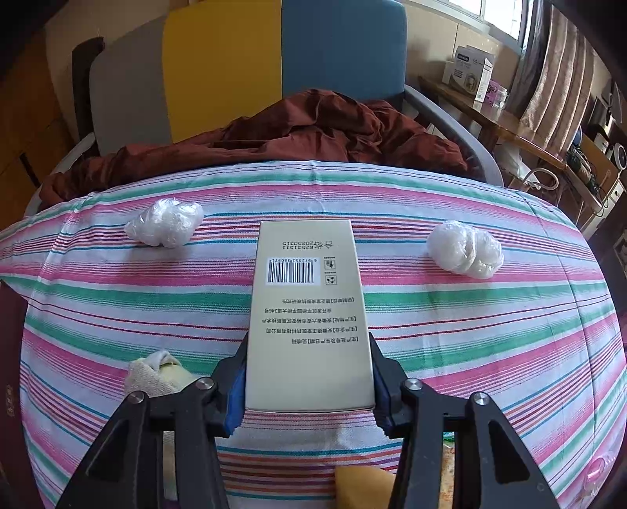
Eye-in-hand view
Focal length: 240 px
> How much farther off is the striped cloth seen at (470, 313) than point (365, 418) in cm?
Just about 3.6 cm.
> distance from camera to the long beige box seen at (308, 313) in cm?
Its depth is about 10.0 cm.
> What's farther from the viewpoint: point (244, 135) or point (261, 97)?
I think point (261, 97).
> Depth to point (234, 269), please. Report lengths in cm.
17.2 cm.
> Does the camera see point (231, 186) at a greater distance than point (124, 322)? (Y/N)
Y
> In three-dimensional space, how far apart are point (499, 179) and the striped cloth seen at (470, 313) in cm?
Somewhere around 35.1 cm.
